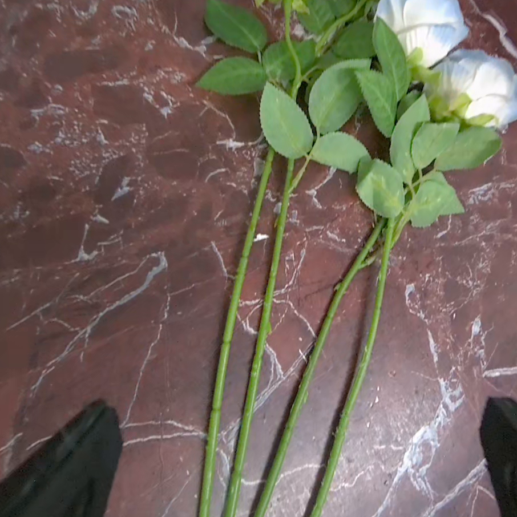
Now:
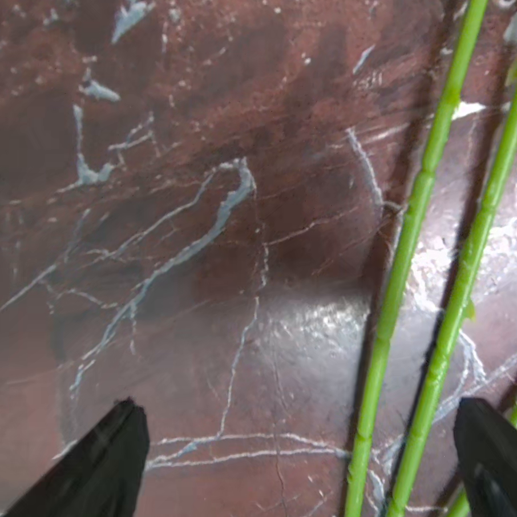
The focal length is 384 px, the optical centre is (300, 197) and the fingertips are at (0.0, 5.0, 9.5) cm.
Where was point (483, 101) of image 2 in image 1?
[268, 234]
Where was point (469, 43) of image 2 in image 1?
[256, 211]
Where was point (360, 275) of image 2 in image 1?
[216, 313]
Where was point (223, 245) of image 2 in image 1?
[146, 294]
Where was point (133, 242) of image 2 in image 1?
[98, 292]
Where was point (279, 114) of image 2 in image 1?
[181, 234]
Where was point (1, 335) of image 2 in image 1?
out of view
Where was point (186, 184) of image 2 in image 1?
[132, 262]
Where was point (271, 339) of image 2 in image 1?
[165, 351]
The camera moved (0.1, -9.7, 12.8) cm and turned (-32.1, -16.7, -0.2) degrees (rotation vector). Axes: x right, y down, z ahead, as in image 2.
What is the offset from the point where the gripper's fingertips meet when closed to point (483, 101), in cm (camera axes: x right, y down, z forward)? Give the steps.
Match in image 1: (268, 234)
Lens distortion: small, but non-square pixels can throw off triangulation
Depth by eye ≈ 11.0 cm
Right of the camera ≈ 5.2 cm
Down from the camera ≈ -2.6 cm
Offset = (right, down, depth) - fingertips = (5.2, -2.6, 11.0) - (0.0, 5.0, 9.5) = (5.2, -7.6, 1.5) cm
Would the fingertips close on that exact spot? no
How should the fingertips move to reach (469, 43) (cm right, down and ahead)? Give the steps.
Match in image 1: (256, 211)
Lens distortion: small
With the camera's turn undone = (256, 211) rotated by (32.1, 16.7, 0.2) degrees = (374, -28)
Shift in x = 374 - 469 = -95 px
Pixels from centre = 374 - 300 = 74 px
Depth = (focal length · move right - pixels from centre · move ahead) / shift = (384 · 0.1 - 74 · 12.8) / (-95) = (38.4 - 947.2) / (-95) = -908.8 / (-95) = 9.6 cm
Right of the camera ≈ 4.2 cm
Down from the camera ≈ -3.6 cm
Offset = (right, down, depth) - fingertips = (4.2, -3.6, 9.6) - (0.0, 5.0, 9.5) = (4.2, -8.6, 0.1) cm
Would the fingertips close on that exact spot? no
